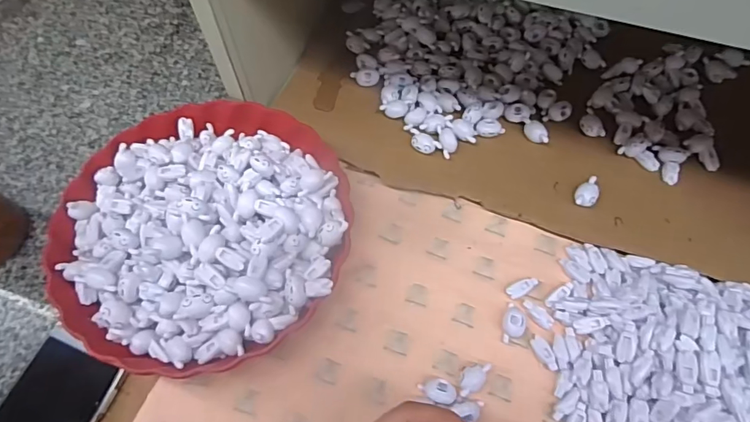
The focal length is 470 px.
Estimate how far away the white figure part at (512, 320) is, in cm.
38.7
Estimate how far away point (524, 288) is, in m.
0.402
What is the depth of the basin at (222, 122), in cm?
39.8
